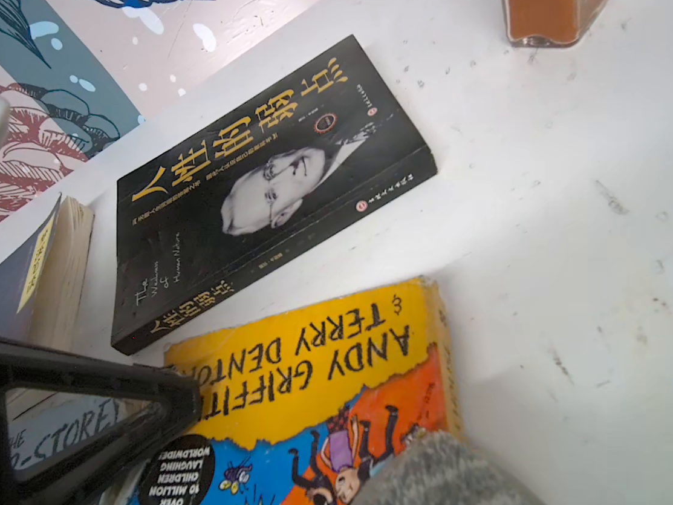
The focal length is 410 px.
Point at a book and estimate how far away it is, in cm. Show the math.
Location: (321, 150)
Opposite edges: (118, 272), (397, 102)
Apparent size = sqrt((397 - 118)^2 + (272 - 102)^2) = 327 px
True size: about 17.4 cm
Distance from the camera = focal length * true size / apparent size = 410 * 17.4 / 327 = 21.8 cm
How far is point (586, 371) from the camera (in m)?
0.114
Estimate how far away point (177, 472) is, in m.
0.141
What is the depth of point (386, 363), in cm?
12.5
